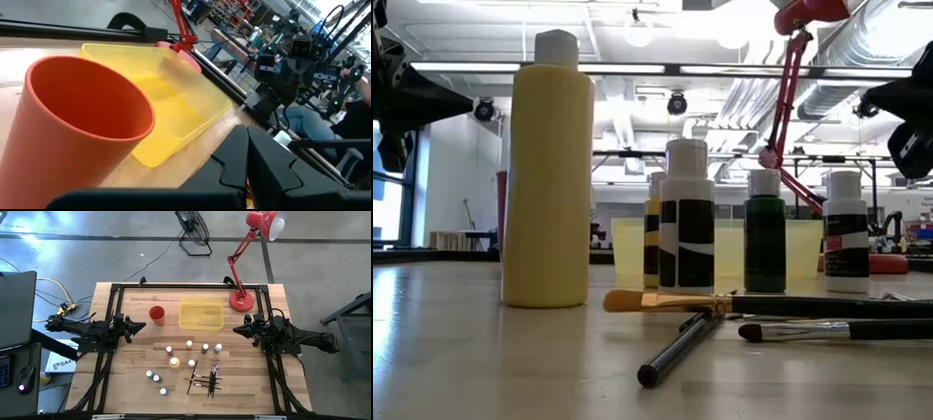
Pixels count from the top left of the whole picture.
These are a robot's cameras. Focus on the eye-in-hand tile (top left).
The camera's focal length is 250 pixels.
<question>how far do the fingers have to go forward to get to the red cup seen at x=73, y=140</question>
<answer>2.4 cm</answer>
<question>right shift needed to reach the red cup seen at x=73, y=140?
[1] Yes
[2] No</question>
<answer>[2] No</answer>
